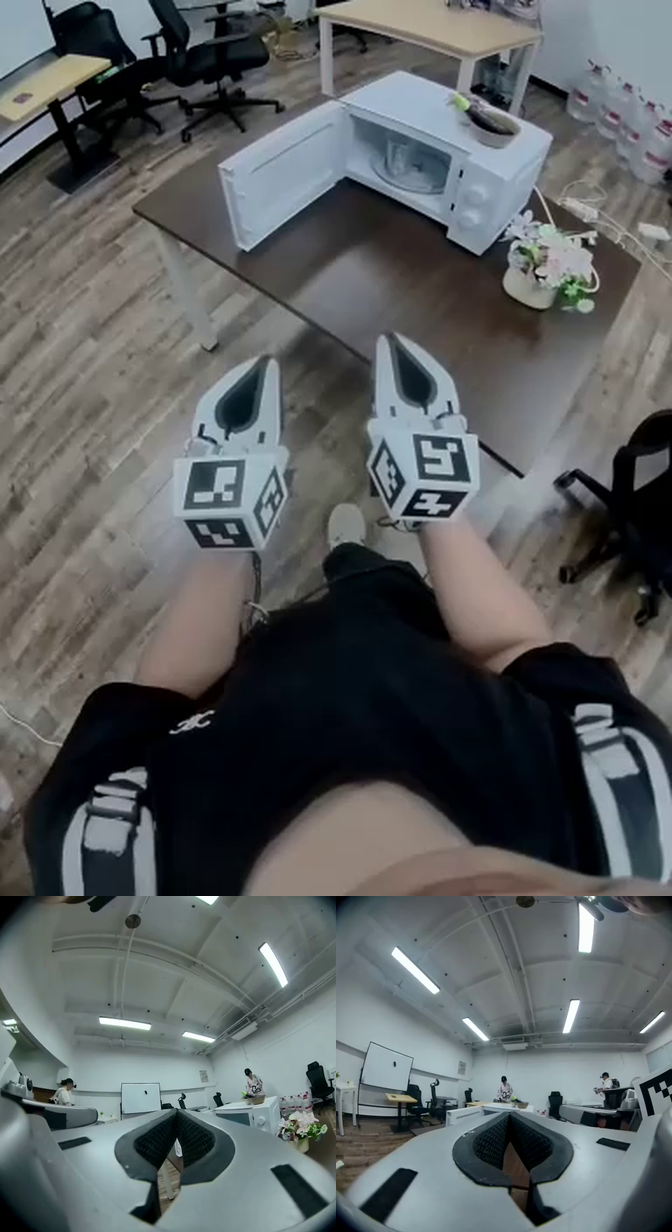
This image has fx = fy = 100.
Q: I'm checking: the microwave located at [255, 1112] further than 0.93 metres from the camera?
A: No.
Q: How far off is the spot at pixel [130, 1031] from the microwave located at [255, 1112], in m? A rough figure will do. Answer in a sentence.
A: A string stretched from the microwave located at [255, 1112] to the spot at pixel [130, 1031] would measure 3.7 metres.
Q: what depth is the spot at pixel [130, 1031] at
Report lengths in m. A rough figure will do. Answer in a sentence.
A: The spot at pixel [130, 1031] is at a depth of 3.3 metres.
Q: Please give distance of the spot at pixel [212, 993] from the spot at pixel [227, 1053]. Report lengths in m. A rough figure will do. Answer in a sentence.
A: The distance from the spot at pixel [212, 993] to the spot at pixel [227, 1053] is 2.7 metres.
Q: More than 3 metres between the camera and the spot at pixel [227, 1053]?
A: Yes.
